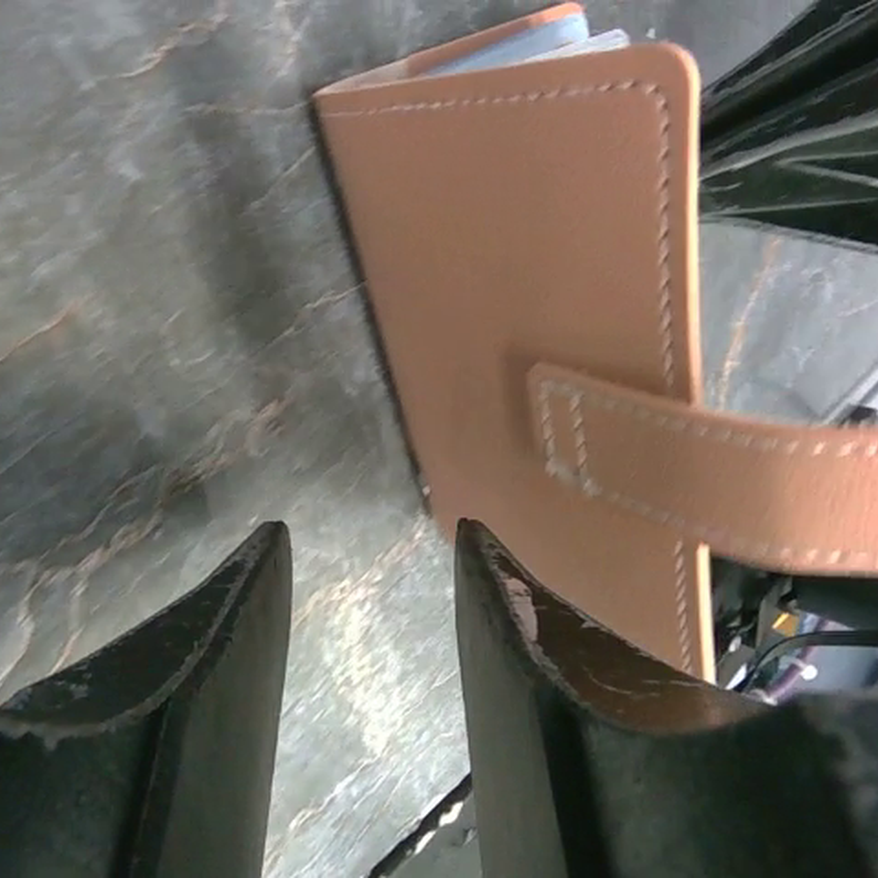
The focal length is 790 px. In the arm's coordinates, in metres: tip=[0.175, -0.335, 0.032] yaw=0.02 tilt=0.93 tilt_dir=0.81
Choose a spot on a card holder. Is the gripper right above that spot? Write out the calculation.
Card holder: pixel (514, 169)
Spot straight below the gripper: (293, 508)
Gap right in the picture ≈ 0.003 m
Gap up in the picture ≈ 0.065 m
Picture right, in the arm's axes = (cos(yaw), sin(yaw)) = (cos(0.02), sin(0.02)) = (1.000, 0.020)
Picture up, in the arm's axes = (-sin(yaw), cos(yaw)) = (-0.020, 1.000)
Move = gap right × picture right + gap up × picture up = 0.003 × (1.000, 0.020) + 0.065 × (-0.020, 1.000) = (0.002, 0.065) m
Goal = tip + move = (0.175, -0.335) + (0.002, 0.065) = (0.177, -0.270) m
Distance to move = √(0.002² + 0.065²) = 0.065 m
Lined up (within 0.02 m)? 0.065 ≥ 0.02, so no
